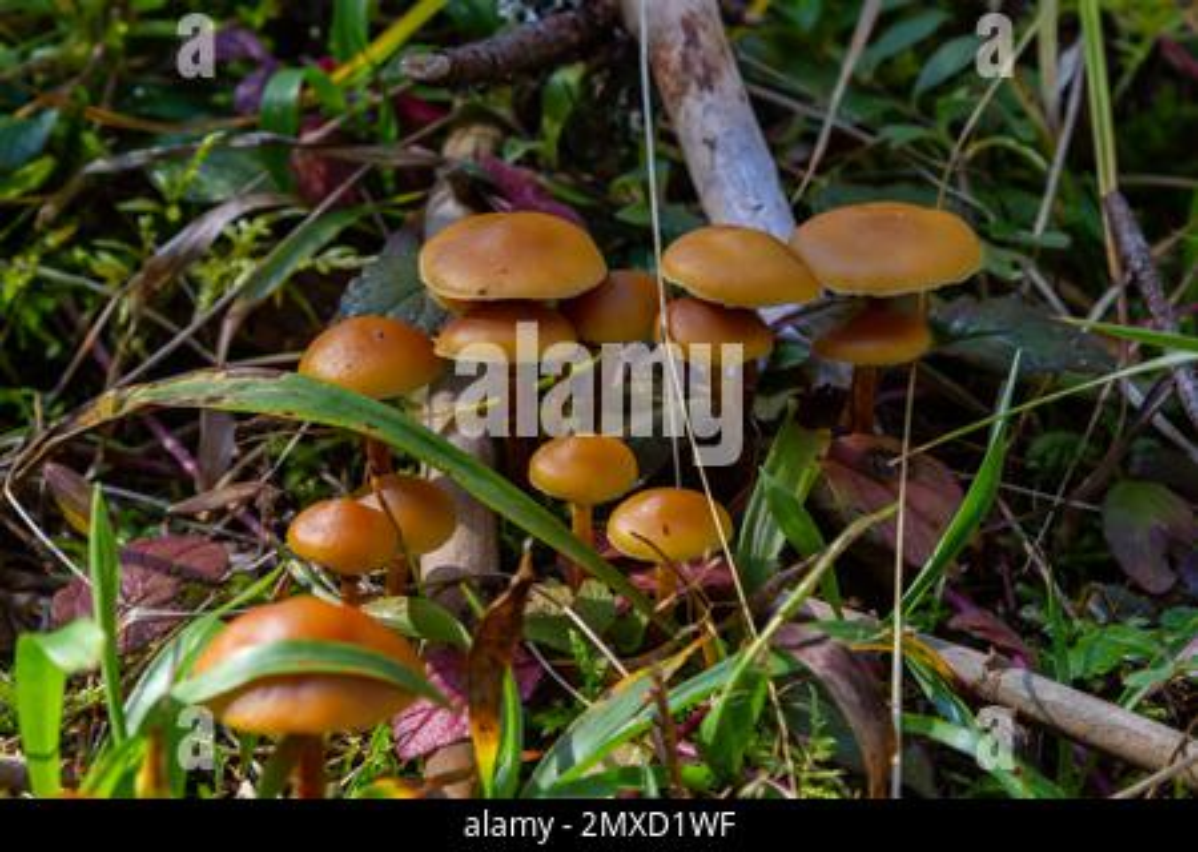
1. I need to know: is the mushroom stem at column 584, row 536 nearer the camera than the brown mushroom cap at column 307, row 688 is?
No
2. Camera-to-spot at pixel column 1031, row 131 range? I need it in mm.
About 536 millimeters
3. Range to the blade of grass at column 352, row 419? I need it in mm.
About 364 millimeters
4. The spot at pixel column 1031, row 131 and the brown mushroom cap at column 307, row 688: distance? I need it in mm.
About 303 millimeters
